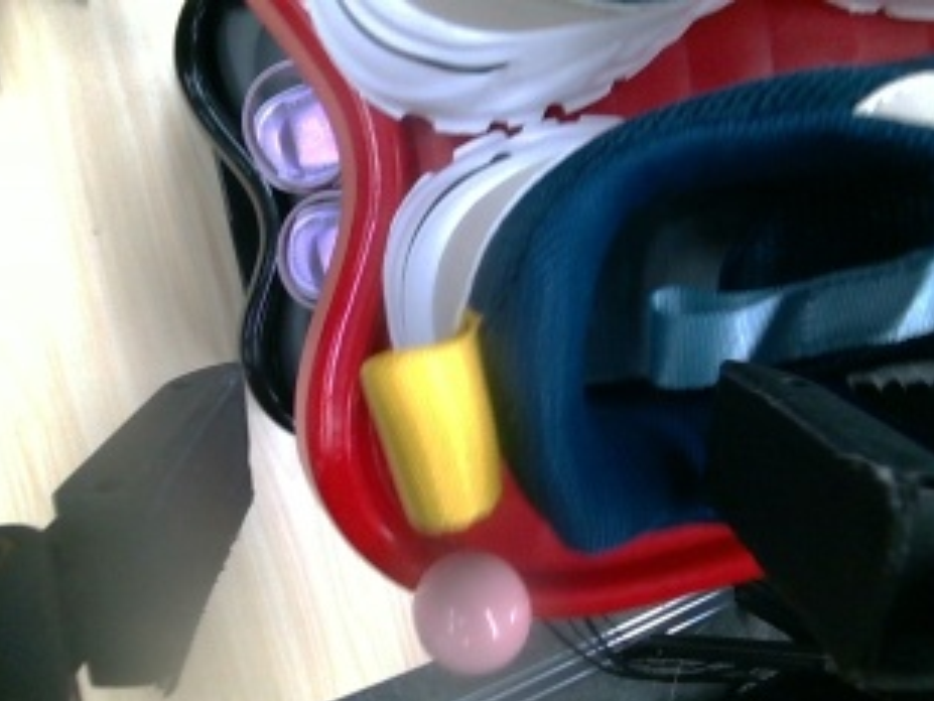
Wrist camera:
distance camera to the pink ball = 0.16 m
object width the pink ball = 0.03 m
